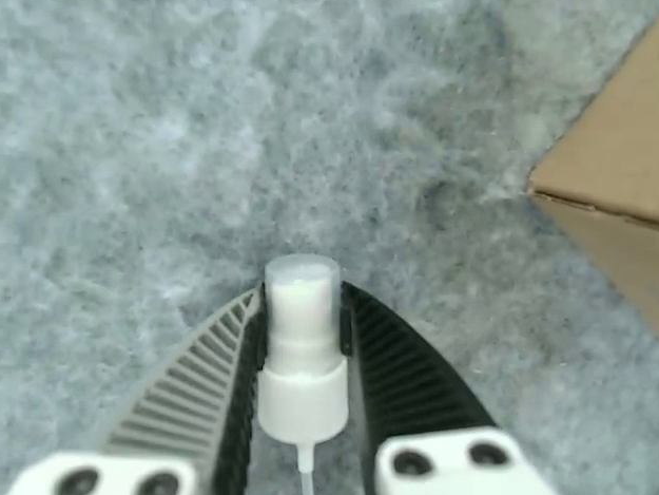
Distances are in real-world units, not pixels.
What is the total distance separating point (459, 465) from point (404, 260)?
62mm

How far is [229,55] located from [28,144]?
0.049 metres

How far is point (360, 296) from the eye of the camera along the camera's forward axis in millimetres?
126

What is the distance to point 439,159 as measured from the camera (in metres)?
0.121

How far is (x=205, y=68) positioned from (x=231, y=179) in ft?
0.085

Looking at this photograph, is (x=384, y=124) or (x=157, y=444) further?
(x=384, y=124)

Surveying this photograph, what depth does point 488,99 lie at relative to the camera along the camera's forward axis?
0.119 m

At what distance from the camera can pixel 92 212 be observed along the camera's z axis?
11.4cm

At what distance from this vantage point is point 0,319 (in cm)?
11.7

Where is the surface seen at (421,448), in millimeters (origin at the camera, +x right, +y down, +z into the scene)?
(15, 32, 76)

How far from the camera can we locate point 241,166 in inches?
4.58

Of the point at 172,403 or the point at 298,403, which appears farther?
the point at 298,403

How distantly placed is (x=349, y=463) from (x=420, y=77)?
0.372ft

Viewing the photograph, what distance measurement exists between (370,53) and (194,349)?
80 mm

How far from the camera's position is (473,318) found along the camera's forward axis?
0.137 m

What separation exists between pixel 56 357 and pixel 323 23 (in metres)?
0.106

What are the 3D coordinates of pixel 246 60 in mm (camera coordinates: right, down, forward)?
(-19, -43, 110)

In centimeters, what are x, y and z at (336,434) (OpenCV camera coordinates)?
(0.2, 5.5, 14.1)

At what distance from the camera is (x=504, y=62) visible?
11.7 centimetres

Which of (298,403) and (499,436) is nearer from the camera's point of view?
(499,436)

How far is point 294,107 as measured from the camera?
0.376 ft
